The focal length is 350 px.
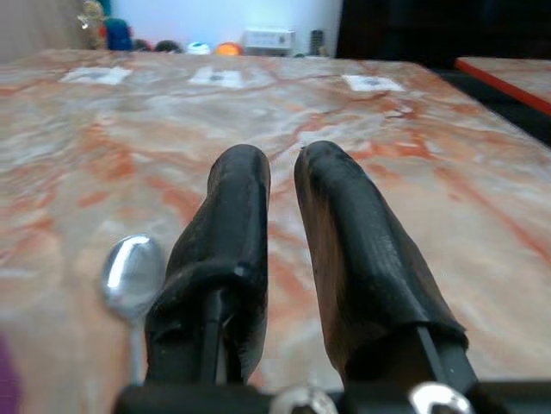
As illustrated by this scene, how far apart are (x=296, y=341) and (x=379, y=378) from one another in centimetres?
12.6

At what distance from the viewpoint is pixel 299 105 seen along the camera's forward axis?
0.523m

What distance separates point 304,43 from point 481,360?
3.797 ft

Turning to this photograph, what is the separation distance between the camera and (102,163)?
35.0cm

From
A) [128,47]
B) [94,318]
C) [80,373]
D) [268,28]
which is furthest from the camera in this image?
[268,28]

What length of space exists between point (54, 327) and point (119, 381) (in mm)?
57

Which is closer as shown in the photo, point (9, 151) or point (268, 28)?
point (9, 151)

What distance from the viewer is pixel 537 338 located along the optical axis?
0.202 m

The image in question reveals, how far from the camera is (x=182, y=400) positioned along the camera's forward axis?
0.050 meters

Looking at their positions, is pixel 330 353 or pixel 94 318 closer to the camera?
pixel 330 353

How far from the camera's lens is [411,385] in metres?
0.064

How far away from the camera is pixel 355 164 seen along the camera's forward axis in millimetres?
81

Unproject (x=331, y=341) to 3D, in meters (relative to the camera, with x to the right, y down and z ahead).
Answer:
(0.012, 0.029, 0.073)

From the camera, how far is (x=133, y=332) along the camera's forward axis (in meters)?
0.193

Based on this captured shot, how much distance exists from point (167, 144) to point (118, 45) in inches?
24.67

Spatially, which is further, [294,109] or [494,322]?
[294,109]

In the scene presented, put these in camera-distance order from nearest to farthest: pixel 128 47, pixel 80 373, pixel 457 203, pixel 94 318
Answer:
pixel 80 373 < pixel 94 318 < pixel 457 203 < pixel 128 47

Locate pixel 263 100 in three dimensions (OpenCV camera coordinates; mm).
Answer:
(-19, -156, 533)

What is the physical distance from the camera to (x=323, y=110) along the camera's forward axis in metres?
0.508

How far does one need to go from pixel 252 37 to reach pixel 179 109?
77.3 centimetres

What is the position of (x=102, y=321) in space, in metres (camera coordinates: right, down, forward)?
(-0.099, 0.068, 0.199)

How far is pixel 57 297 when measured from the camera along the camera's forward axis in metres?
0.212

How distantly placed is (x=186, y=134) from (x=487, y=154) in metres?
0.358
